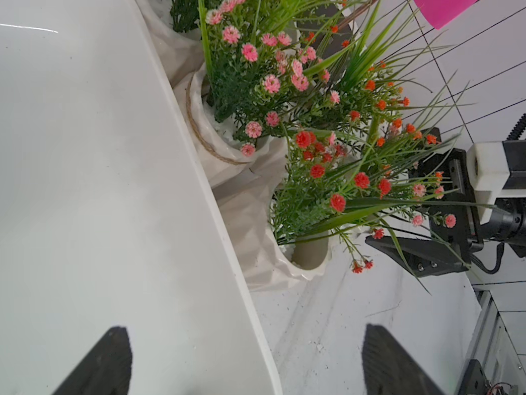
[request] To aim the TCP right at the white flower pot near (178, 48), is that up or down in the image?
[reply] up
[request] Estimate how much forward motion is left before the fingertips draw level with the white flower pot near (178, 48).
[reply] approx. 0.206m
[request] Compute the distance from the fingertips to the potted gypsophila near (349, 184).
[reply] approx. 0.138m
